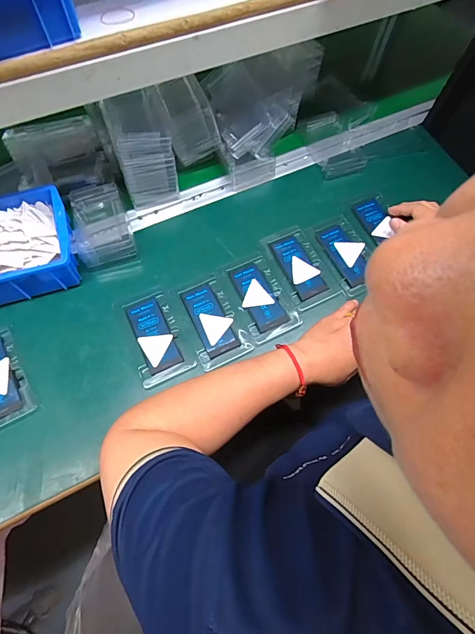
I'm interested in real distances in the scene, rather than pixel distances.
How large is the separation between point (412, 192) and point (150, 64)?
17.47 inches

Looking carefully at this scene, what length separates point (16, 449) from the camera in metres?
0.40

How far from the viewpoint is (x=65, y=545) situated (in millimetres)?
1022

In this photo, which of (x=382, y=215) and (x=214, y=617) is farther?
(x=382, y=215)

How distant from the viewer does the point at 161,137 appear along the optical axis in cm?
45.5

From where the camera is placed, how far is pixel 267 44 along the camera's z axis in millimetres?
410

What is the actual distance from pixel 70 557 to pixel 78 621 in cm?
66.0

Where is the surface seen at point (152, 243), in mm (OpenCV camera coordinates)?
(-127, -109, 512)

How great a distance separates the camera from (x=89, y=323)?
1.516 feet

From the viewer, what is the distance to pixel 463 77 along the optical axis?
52.7cm

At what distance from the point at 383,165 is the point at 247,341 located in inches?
15.73

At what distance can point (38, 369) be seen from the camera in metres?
0.44

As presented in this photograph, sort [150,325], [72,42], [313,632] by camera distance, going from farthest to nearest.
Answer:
[150,325] > [72,42] > [313,632]

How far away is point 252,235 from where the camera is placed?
0.52m

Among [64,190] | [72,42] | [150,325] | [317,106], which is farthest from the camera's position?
[317,106]

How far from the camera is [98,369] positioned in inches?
17.35

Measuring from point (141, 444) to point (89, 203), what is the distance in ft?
1.24

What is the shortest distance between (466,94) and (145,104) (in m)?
0.51

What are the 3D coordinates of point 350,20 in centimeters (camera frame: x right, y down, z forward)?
(14.4, -37.6, 43.5)

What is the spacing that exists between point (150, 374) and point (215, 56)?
0.39 meters

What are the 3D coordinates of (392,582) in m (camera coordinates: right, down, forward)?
(0.062, 0.107, 0.138)

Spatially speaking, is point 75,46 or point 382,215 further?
point 382,215

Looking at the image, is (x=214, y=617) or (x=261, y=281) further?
(x=261, y=281)
